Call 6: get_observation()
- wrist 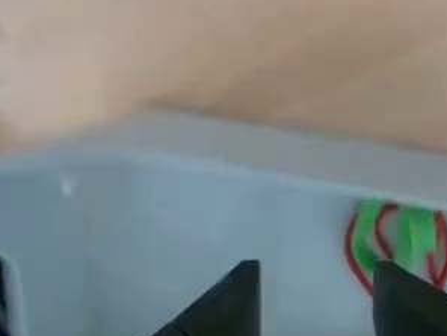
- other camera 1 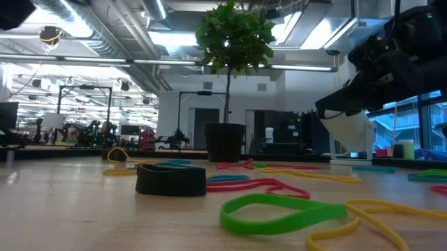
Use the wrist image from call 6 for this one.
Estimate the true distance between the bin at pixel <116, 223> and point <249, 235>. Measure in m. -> Roughly 0.054 metres.
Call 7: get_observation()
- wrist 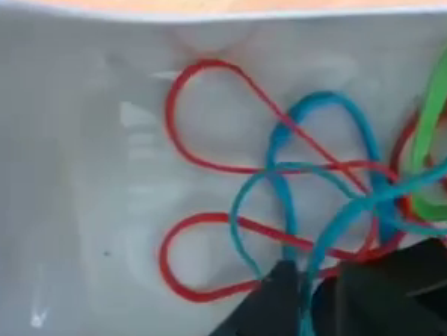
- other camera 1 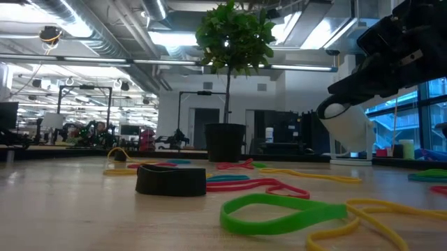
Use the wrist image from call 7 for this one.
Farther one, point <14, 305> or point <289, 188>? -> Point <289, 188>.
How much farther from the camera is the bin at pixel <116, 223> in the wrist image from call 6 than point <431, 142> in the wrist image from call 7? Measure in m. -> 0.069 metres.
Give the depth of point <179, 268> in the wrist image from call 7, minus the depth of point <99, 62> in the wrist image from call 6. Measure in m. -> -0.024 metres.
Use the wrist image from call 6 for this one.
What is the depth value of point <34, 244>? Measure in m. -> Roughly 0.160 metres.
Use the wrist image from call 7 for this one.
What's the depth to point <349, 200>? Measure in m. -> Roughly 0.146 metres.
